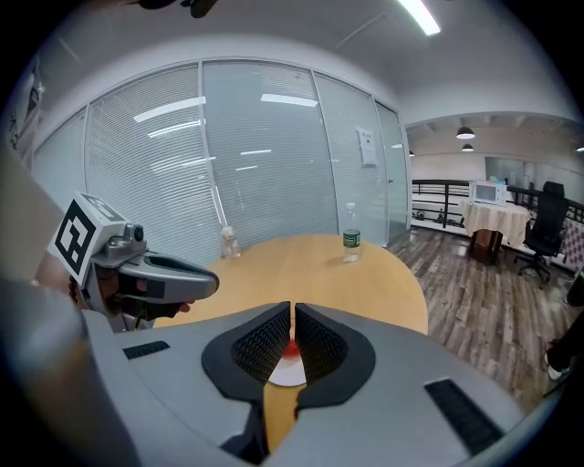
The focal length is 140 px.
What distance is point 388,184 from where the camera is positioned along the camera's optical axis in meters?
1.78

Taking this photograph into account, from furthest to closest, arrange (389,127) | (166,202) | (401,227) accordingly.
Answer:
(401,227)
(389,127)
(166,202)

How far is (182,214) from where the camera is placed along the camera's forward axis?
804mm

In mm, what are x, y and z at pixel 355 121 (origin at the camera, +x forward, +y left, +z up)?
(1287, -738, 1340)

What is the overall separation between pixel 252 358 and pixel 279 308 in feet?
0.14

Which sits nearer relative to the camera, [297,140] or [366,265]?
[366,265]

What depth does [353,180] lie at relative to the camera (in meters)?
1.43

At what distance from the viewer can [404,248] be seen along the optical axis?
6.068ft

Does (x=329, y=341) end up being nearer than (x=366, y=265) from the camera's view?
Yes

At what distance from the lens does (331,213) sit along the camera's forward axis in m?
1.38

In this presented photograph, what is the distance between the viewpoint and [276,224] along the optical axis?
1.13m

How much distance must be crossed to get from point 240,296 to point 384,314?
1.440 ft

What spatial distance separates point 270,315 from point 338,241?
27.66 inches

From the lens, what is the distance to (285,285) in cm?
46.9

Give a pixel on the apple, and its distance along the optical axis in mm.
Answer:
(290, 347), 199 mm

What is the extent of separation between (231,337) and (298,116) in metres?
1.46

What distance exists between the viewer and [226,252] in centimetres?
76.3

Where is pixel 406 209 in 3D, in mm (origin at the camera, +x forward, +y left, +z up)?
(2272, -2253, 500)
